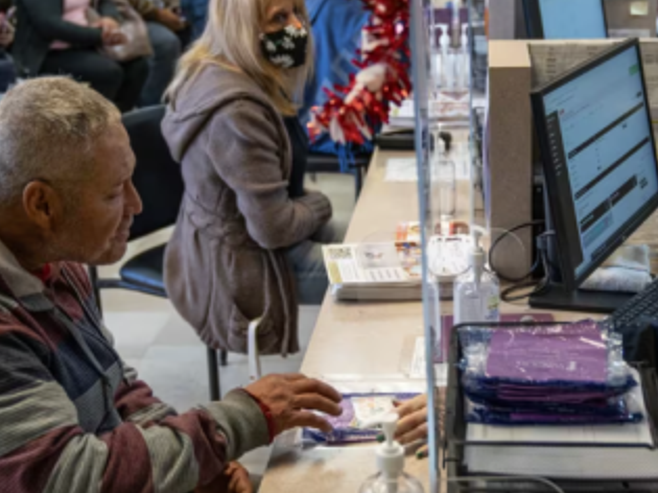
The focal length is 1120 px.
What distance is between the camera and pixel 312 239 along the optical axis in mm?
2836

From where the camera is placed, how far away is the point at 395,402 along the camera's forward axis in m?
1.66

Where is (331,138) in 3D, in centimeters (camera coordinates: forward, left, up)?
(397, -1, 38)

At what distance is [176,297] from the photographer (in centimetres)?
278

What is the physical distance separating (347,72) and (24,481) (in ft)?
9.46

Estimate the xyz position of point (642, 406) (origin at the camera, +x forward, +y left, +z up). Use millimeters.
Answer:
(1285, -366, -188)

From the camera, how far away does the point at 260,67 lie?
2.62 m

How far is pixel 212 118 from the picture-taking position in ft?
8.20

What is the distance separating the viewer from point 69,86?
1.55m

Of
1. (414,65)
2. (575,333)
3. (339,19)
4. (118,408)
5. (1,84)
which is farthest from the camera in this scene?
(1,84)

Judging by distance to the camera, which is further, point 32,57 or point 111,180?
point 32,57

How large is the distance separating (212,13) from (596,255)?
119cm

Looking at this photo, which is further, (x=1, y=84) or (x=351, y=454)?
(x=1, y=84)

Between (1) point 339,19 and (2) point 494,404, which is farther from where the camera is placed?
(1) point 339,19

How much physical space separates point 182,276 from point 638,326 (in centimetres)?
149

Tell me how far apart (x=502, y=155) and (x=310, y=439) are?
2.27 ft

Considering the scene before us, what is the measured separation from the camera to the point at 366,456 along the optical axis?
153cm

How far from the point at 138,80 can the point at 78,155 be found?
4.43 m

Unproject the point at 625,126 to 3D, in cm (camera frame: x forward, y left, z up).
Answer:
(201, -55, 22)

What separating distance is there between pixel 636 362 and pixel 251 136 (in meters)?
1.28

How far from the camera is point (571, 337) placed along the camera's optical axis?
55.8 inches

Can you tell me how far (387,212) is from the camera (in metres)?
2.72

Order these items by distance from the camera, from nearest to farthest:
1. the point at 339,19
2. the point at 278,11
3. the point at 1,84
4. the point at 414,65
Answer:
the point at 414,65 → the point at 278,11 → the point at 339,19 → the point at 1,84
